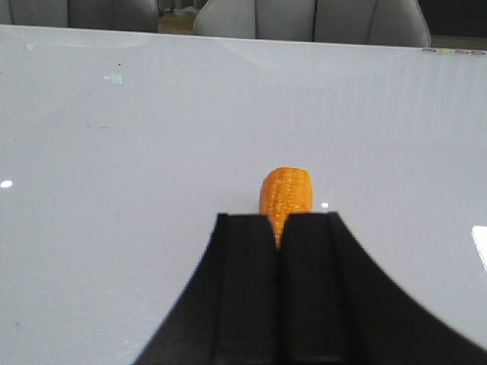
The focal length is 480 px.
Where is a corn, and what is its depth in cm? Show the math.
Pixel: (287, 186)
Endpoints: (260, 206), (311, 206)
Span in pixels = 311 - 260 = 51 px
Physical span: about 4.0 cm
Distance from the camera = focal length * physical span / span in pixels = 480 * 4.0 / 51 = 37.6 cm
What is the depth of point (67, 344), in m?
0.297
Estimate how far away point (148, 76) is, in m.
0.710
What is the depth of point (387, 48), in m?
0.875
